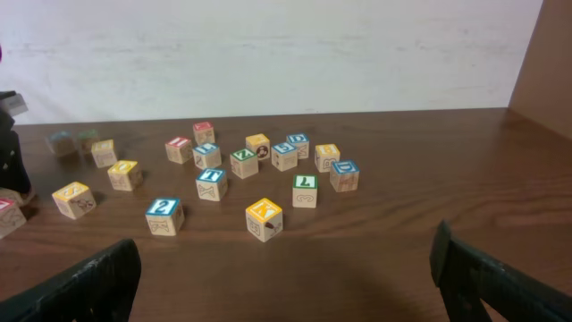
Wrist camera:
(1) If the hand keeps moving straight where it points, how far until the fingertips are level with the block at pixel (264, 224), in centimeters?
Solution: 17.7
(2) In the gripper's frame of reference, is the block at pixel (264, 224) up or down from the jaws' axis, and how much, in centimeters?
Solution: 11.8 down
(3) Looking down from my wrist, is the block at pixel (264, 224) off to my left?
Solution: yes
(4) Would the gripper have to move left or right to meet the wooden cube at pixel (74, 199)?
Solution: left
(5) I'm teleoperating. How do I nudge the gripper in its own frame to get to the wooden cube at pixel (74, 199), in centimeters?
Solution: 25.0 left / 11.5 down / 21.8 forward
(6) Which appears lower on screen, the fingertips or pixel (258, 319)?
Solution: pixel (258, 319)
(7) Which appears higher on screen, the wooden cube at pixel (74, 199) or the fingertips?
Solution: the wooden cube at pixel (74, 199)
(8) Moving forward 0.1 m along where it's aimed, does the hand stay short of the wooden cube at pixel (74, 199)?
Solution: yes
